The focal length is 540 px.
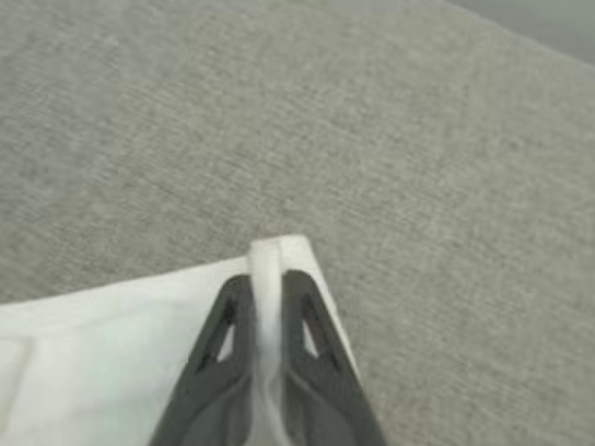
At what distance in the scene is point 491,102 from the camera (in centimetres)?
13.0

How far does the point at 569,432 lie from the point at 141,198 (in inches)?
3.68

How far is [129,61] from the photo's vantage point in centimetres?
12.5

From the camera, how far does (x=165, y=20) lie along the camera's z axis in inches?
5.20

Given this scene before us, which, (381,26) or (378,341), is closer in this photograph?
(378,341)

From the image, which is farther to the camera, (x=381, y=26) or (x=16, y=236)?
(x=381, y=26)

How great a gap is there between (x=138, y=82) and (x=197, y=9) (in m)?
0.027

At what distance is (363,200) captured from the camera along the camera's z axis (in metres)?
0.115

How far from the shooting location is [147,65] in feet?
0.411

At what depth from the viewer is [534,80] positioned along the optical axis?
0.135 meters

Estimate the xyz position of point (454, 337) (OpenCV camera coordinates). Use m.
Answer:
(0.030, 0.022, 0.105)

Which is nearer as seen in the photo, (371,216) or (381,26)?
(371,216)

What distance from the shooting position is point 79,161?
0.370ft

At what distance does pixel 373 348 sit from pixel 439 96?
6.2 centimetres

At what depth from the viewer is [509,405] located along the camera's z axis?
0.101 meters

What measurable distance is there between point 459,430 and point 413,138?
0.062 m

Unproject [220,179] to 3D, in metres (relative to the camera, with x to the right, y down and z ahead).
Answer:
(-0.016, -0.009, 0.114)

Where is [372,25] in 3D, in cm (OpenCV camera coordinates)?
(1.9, -4.9, 13.8)

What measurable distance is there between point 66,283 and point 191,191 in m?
0.031

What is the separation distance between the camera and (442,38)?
13.8 cm

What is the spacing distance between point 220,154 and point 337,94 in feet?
0.103
